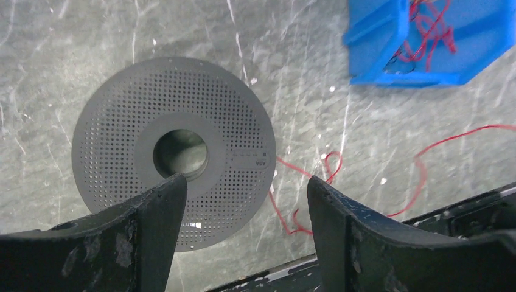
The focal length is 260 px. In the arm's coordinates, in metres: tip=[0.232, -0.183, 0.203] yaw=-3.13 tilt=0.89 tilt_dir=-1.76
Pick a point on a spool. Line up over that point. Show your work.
Spool: at (174, 118)
Where the gripper would land: (221, 161)
Error right in the image ~ -0.046 m
Error up in the image ~ 0.044 m
Image right, in the arm's axes = (cos(yaw), sin(yaw)) = (cos(-3.13), sin(-3.13)) = (-1.000, -0.012)
Image up, in the arm's axes = (-sin(yaw), cos(yaw)) = (0.012, -1.000)
Move = error right * image right + error up * image up = -0.046 * (-1.000, -0.012) + 0.044 * (0.012, -1.000) = (0.047, -0.043) m
New position = tip + move = (0.232, -0.183) + (0.047, -0.043) = (0.279, -0.226) m
Distance to move = sqrt(0.047**2 + (-0.043)**2) = 0.064 m
Lined up to begin with (within 0.02 m)? 0.064 >= 0.02, so no
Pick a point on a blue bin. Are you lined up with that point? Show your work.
Blue bin: at (481, 18)
Where the gripper would land: (221, 161)
Error right in the image ~ 0.311 m
Error up in the image ~ 0.174 m
Image right, in the arm's axes = (cos(yaw), sin(yaw)) = (cos(-3.13), sin(-3.13)) = (-1.000, -0.012)
Image up, in the arm's axes = (-sin(yaw), cos(yaw)) = (0.012, -1.000)
Move = error right * image right + error up * image up = 0.311 * (-1.000, -0.012) + 0.174 * (0.012, -1.000) = (-0.309, -0.178) m
New position = tip + move = (0.232, -0.183) + (-0.309, -0.178) = (-0.077, -0.361) m
Distance to move = sqrt((-0.309)**2 + (-0.178)**2) = 0.357 m
Lined up (within 0.02 m)? 0.357 >= 0.02, so no
